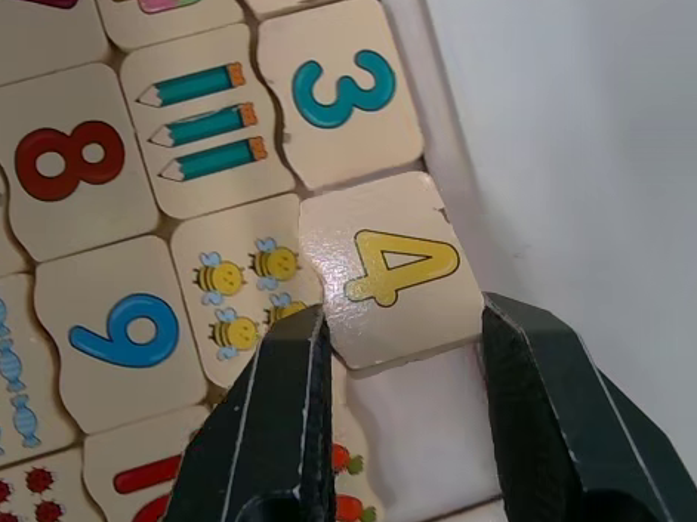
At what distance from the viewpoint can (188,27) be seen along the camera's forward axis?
12.0 centimetres

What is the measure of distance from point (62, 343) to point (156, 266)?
0.024m

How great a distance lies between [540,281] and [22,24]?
12.0 cm

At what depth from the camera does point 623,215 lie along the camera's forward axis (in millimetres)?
131

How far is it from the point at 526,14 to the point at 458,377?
8.1 cm

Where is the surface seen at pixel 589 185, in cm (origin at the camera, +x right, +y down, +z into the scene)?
(5.4, -1.7, 13.0)

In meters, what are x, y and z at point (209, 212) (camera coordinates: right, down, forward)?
(-0.029, -0.010, 0.119)

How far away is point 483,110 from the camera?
127mm

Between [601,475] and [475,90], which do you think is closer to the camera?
[601,475]

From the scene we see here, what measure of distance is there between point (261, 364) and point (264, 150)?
0.057 metres

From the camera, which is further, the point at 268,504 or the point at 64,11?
the point at 64,11

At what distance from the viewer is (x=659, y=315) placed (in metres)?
0.131

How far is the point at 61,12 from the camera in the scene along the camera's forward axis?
0.384 feet

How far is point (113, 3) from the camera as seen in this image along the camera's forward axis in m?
0.118

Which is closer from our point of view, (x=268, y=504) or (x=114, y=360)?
(x=268, y=504)

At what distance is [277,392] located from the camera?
0.072 meters

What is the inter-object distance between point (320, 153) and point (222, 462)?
2.90 inches

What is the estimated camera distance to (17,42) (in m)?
0.116

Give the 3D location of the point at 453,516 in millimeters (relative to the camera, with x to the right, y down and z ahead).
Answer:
(23, 57, 126)

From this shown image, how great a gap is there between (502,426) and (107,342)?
7.9cm

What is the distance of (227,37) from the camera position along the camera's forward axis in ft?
0.394
